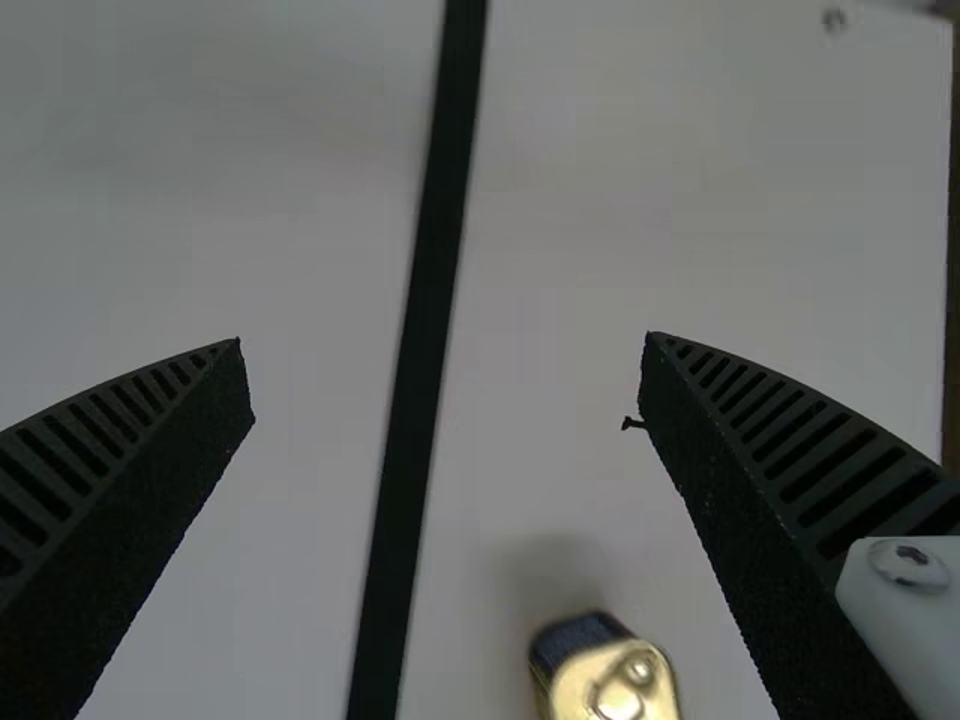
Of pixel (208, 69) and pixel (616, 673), pixel (208, 69) is lower.
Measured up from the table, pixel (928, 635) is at 24 cm.
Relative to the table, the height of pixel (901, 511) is 23 cm.
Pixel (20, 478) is 20 cm above the table.
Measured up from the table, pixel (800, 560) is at 23 cm.
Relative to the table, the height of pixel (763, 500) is 22 cm.
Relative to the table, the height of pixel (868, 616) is 24 cm.
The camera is 29 cm above the table.
